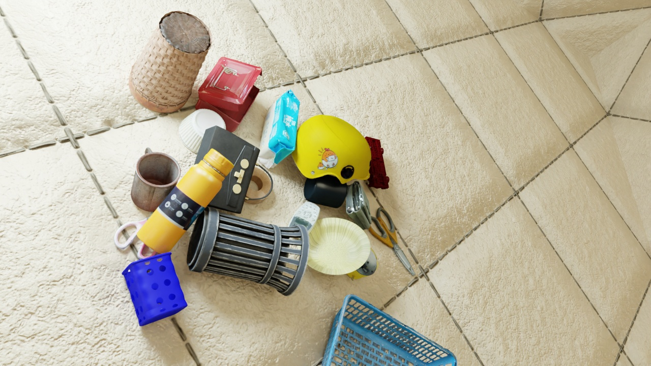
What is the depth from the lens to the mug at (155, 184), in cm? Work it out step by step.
Edges: (170, 156), (137, 206)
True size across the view ≈ 13.1 cm
Apparent size = √((170 − 137)² + (206 − 156)²) = 60 px
Focal length ≈ 470 px
Depth = focal length × true size ÷ apparent size = 470 × 13.1 ÷ 60 = 102.6 cm
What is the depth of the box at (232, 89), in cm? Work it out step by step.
Edges: (261, 69), (226, 126)
True size across the view ≈ 18.1 cm
Apparent size = √((261 − 226)² + (126 − 69)²) = 67 px
Depth = focal length × true size ÷ apparent size = 470 × 18.1 ÷ 67 = 127.0 cm
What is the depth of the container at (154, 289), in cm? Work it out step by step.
Edges: (145, 258), (165, 318)
True size across the view ≈ 12.5 cm
Apparent size = √((165 − 145)² + (318 − 258)²) = 63 px
Depth = focal length × true size ÷ apparent size = 470 × 12.5 ÷ 63 = 93.3 cm
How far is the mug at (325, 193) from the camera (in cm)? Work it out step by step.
Edges: (303, 191), (347, 191)
True size across the view ≈ 12.0 cm
Apparent size = 347 − 303 = 44 px
Depth = focal length × true size ÷ apparent size = 470 × 12.0 ÷ 44 = 128.2 cm
